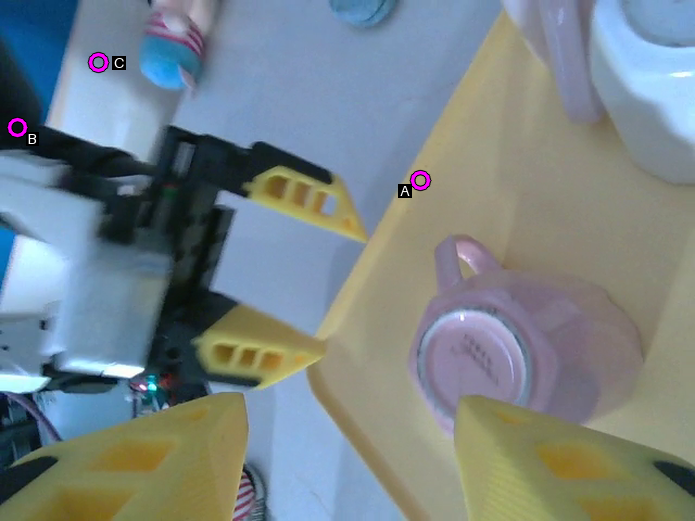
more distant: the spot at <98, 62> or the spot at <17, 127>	The spot at <98, 62>.
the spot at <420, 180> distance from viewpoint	315 mm.
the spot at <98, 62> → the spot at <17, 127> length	510 mm.
